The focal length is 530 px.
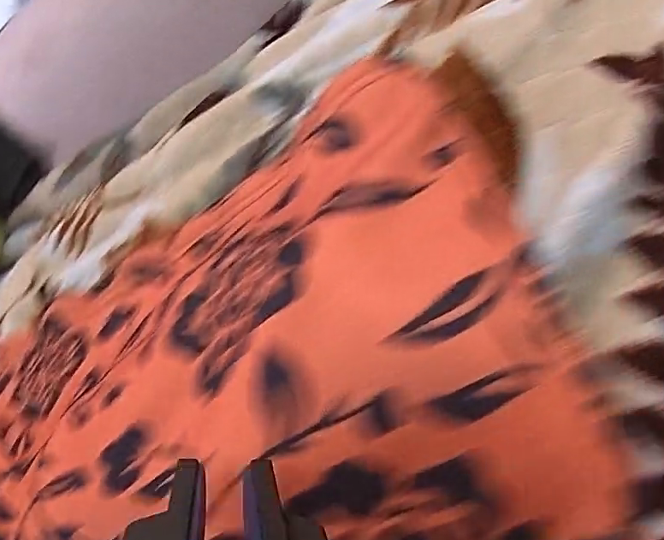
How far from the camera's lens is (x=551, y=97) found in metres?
0.213

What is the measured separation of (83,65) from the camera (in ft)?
1.393

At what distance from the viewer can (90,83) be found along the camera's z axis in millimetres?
432

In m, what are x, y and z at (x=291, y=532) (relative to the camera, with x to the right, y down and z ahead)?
(-0.006, 0.049, 0.090)

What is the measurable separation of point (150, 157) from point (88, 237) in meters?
0.086

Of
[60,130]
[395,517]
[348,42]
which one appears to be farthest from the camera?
[60,130]

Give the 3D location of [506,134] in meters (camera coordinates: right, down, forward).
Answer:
(0.078, -0.059, 0.217)

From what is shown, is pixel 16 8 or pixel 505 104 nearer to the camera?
pixel 505 104

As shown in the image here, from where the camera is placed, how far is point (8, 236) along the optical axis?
49.3cm

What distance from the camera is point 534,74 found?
0.734ft

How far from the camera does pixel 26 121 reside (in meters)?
0.449

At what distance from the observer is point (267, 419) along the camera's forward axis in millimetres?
142

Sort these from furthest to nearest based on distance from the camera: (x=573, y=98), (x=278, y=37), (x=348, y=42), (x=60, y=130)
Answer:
(x=60, y=130) > (x=278, y=37) > (x=348, y=42) > (x=573, y=98)

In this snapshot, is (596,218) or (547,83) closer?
(596,218)

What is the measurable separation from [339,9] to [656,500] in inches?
13.83

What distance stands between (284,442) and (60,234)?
37.5 cm

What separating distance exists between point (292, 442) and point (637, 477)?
0.097m

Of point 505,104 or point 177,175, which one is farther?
point 177,175

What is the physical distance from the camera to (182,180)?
0.345 metres

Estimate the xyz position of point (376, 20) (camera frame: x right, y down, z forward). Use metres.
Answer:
(0.036, -0.165, 0.324)

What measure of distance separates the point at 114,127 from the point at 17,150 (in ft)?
0.359

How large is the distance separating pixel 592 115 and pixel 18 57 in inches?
19.97

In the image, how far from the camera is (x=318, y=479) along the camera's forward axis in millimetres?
125
